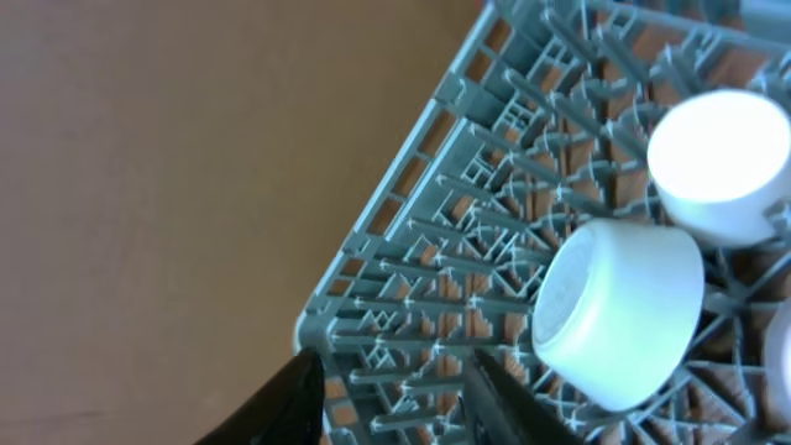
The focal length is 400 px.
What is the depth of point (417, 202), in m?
0.447
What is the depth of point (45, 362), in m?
0.433
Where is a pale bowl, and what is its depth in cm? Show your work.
Pixel: (618, 310)
Edge pixels: (581, 389), (656, 227)
Size in pixels = sqrt((656 - 581)^2 + (389 - 227)^2) = 179 px
True size: about 10.9 cm
Depth = focal length * true size / size in pixels = 400 * 10.9 / 179 = 24.4 cm
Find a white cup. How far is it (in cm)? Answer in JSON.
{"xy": [723, 162], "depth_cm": 19.7}
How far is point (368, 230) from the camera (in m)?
0.449
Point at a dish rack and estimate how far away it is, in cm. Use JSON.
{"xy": [408, 265], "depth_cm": 46.3}
